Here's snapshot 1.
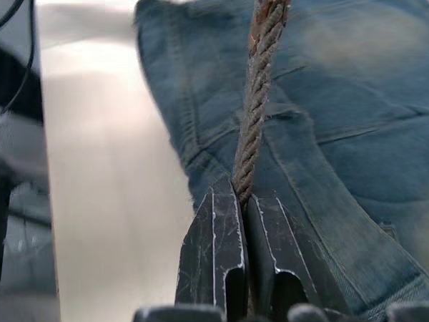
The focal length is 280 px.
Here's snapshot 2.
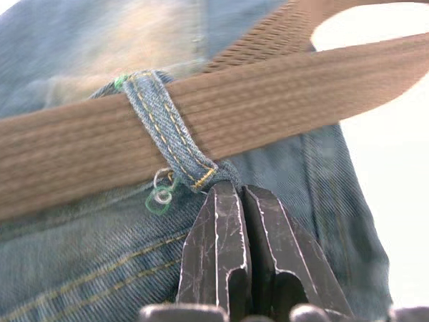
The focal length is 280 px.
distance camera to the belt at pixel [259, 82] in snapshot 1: 83 millimeters
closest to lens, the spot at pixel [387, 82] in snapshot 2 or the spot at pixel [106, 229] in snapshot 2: The spot at pixel [106, 229] in snapshot 2
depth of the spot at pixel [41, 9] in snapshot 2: 220 millimeters
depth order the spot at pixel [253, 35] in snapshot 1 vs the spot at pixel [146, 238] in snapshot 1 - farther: The spot at pixel [146, 238] in snapshot 1
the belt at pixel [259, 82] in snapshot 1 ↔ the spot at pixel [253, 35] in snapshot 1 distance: 14 millimeters
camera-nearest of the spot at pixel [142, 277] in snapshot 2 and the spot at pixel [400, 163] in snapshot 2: The spot at pixel [142, 277] in snapshot 2
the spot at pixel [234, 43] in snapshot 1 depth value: 281 millimeters
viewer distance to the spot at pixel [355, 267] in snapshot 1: 171 millimeters
